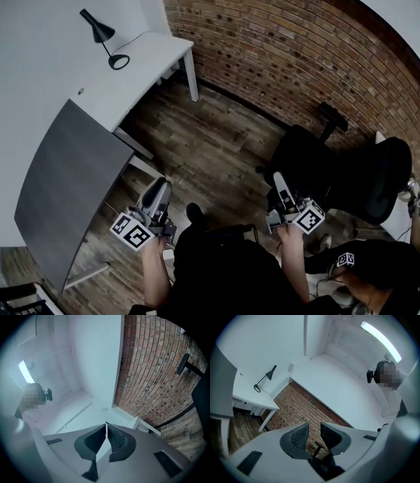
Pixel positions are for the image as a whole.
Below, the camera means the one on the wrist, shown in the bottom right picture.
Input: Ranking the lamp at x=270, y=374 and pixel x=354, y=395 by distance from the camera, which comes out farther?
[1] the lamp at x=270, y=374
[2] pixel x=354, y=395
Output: 2
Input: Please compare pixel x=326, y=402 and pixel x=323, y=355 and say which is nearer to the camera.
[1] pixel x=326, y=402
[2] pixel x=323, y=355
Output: 1
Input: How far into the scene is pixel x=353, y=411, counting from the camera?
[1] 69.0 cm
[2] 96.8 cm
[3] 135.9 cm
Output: 2
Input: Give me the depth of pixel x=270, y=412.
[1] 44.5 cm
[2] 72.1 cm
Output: 2
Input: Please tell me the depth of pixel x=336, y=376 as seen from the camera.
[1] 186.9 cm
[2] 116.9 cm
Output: 2
